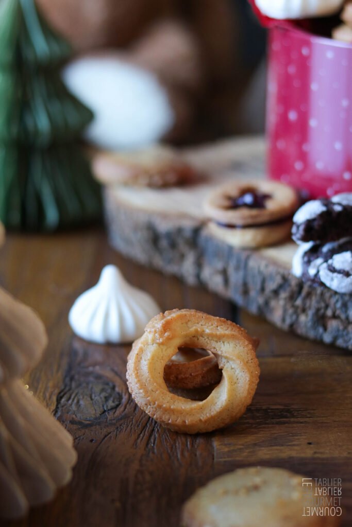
- direct distance the ring-shaped butter cookie at (x=204, y=338)–the white meringue kiss at (x=112, y=310): 7.8 cm
- direct distance the shortbread cookie on board at (x=143, y=168)–the jam-filled linzer cookie at (x=251, y=212): 10.4 cm
- direct distance the spot at (x=334, y=375)–the spot at (x=237, y=125): 34.9 cm
- direct distance the spot at (x=45, y=266)–the spot at (x=210, y=256): 9.9 cm
- depth at the jam-filled linzer cookie at (x=251, y=212): 46.3 cm
- larger camera distance the white meringue kiss at (x=112, y=310) or the shortbread cookie on board at (x=143, y=168): the shortbread cookie on board
